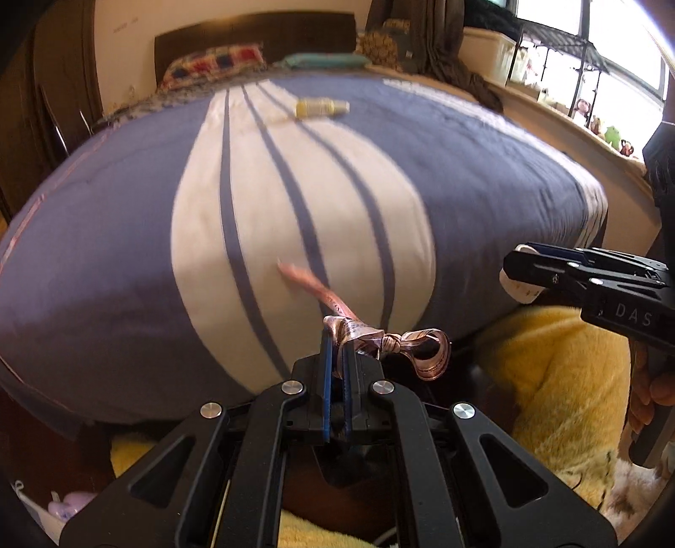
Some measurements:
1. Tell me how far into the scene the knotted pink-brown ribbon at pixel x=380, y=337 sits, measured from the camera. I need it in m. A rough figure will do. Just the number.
0.13
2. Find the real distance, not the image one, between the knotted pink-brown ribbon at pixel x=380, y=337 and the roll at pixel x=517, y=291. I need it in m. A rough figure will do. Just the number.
0.10
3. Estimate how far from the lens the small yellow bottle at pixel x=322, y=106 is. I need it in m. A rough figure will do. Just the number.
0.34
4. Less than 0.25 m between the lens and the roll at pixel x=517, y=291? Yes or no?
Yes.
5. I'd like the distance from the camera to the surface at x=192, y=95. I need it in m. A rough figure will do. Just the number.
0.80
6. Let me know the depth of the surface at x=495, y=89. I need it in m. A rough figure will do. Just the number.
0.88
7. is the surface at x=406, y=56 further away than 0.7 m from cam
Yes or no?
Yes.
